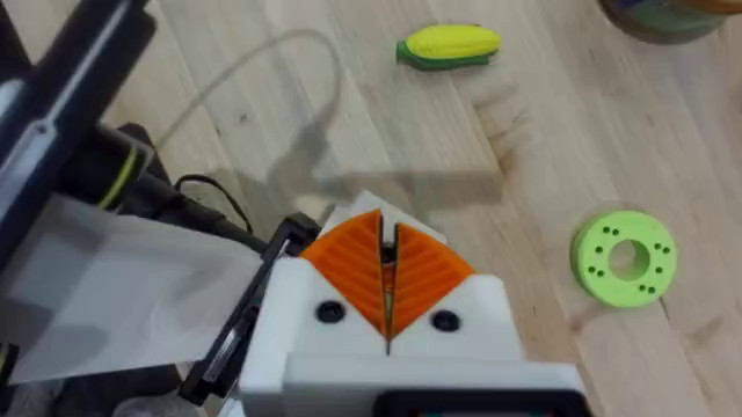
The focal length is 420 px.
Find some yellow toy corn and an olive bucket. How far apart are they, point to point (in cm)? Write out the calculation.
Yellow toy corn: pixel (451, 48), depth ~ 36.1 cm
Olive bucket: pixel (661, 17), depth ~ 34.7 cm
Gap in the image plane ~ 17.1 cm
Depth gap = 36.1 - 34.7 = 1.4 cm
Distance = sqrt(gap in the image plane**2 + depth gap**2) = sqrt(17.1**2 + 1.4**2) = 17.2 cm
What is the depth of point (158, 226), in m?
0.161
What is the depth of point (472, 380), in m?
0.095
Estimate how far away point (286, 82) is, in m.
0.394
